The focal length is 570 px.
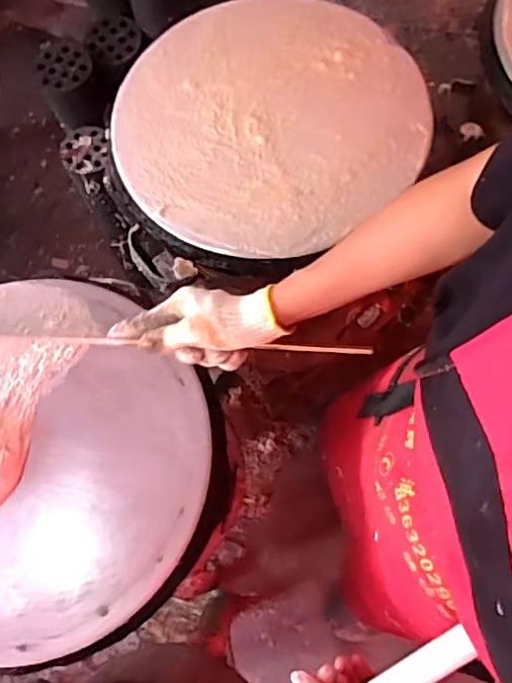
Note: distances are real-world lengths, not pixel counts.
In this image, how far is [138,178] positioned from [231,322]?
0.259 meters

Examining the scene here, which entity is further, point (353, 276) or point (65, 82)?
point (65, 82)

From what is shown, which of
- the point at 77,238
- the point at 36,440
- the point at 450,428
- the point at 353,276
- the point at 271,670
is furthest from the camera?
the point at 77,238

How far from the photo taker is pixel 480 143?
830 millimetres

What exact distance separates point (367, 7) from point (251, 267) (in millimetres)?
1118

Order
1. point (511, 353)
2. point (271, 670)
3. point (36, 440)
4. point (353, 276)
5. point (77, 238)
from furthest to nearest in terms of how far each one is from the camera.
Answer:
point (77, 238) → point (271, 670) → point (36, 440) → point (353, 276) → point (511, 353)

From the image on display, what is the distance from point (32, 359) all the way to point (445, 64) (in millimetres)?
1383

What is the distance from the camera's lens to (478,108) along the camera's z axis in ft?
2.764

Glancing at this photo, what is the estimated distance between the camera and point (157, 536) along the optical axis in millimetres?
555

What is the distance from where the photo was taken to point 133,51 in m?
1.007

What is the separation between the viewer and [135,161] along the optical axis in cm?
67.1

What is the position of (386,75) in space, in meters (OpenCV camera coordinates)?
(0.161, -0.328, 0.693)

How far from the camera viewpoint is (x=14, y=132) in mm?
1636

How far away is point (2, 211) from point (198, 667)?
1.312 metres

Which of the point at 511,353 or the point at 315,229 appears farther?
the point at 315,229

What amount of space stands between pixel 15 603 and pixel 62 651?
6.5 centimetres

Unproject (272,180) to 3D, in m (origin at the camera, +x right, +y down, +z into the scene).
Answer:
(0.019, -0.184, 0.646)

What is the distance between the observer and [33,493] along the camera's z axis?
0.572 metres

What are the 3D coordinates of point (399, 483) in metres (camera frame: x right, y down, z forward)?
(0.120, 0.119, 0.473)

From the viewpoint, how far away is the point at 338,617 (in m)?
1.276

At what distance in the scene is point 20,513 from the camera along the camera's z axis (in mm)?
567

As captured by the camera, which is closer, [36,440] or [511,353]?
[511,353]

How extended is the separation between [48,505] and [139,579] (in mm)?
118
